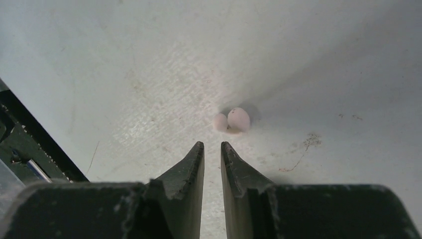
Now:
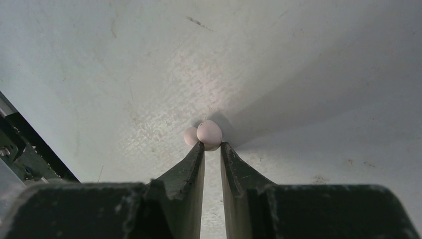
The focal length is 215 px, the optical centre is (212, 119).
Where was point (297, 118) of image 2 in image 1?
[294, 76]
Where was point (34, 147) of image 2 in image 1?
[24, 126]
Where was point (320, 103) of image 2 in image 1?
[315, 60]
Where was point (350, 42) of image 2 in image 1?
[342, 0]
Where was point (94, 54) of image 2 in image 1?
[98, 21]
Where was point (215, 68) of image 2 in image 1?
[219, 31]
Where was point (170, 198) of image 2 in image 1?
on the gripper
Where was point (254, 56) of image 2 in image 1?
[256, 16]
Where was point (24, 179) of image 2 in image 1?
[10, 163]
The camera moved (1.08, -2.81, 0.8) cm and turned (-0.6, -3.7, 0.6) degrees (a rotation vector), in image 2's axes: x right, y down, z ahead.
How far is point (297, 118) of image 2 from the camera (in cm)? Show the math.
Match in image 1: (294, 76)
Lens distortion: small
Without the rotation = (294, 76) rotated by (0.6, 3.7, -0.6) degrees = (310, 71)
Shift in y = 71 − 118 = -47 px
Pixels from centre = 71 − 119 = -48 px
Depth = (focal length × move down − pixels from centre × move ahead) / shift = (215 × (-2.81) − (-48) × 0.8) / (-47) = (-604.15 − (-38.4)) / (-47) = -565.75 / (-47) = 12.0 cm
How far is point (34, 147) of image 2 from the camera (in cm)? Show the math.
Match in image 1: (24, 126)
Lens distortion: small
Without the rotation = (24, 126) rotated by (0.6, 3.7, -0.6) degrees = (47, 125)
Shift in y = 125 − 147 = -22 px
Pixels from centre = 125 − 119 = 6 px
Depth = (focal length × move down − pixels from centre × move ahead) / shift = (215 × (-2.81) − 6 × 0.8) / (-22) = (-604.15 − 4.8) / (-22) = -608.95 / (-22) = 27.7 cm
